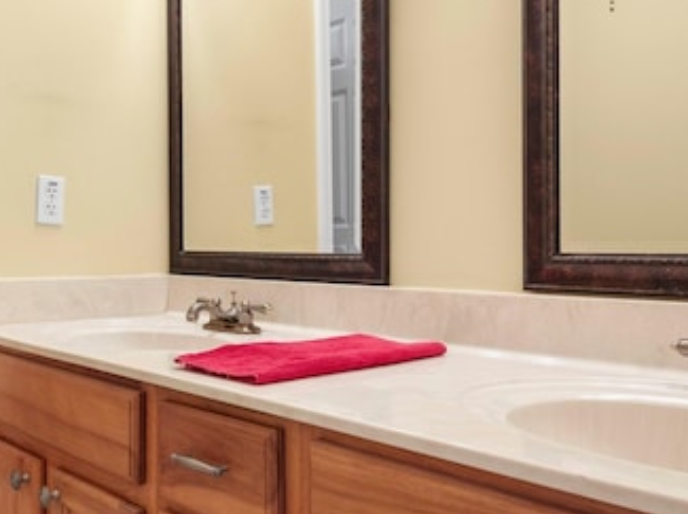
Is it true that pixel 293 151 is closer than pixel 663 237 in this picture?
No

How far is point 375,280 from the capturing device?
61.3 inches

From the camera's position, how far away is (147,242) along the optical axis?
1983 millimetres

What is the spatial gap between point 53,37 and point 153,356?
0.95m

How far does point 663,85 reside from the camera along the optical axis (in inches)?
49.1

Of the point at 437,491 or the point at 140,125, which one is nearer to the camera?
the point at 437,491

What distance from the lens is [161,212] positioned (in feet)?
6.62

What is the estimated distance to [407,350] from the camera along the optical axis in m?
1.28

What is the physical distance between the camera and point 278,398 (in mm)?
903

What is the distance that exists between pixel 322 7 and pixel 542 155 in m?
0.62

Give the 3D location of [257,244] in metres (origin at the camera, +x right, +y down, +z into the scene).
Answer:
(-0.21, -0.03, 1.81)

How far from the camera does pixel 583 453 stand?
0.71 m

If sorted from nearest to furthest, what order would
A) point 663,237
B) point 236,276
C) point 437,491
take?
1. point 437,491
2. point 663,237
3. point 236,276

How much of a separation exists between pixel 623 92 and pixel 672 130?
95 mm

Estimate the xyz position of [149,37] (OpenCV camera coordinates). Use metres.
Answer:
(-0.51, -0.57, 2.01)

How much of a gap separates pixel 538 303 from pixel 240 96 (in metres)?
0.91

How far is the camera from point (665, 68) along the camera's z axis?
4.09ft

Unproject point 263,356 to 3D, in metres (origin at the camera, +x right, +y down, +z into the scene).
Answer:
(-0.12, 0.15, 1.15)

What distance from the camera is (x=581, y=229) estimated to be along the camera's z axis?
1301 millimetres

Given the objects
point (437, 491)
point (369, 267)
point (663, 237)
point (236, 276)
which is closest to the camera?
point (437, 491)

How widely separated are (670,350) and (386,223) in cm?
57

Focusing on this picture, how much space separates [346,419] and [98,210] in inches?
49.5

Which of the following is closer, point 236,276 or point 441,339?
point 441,339
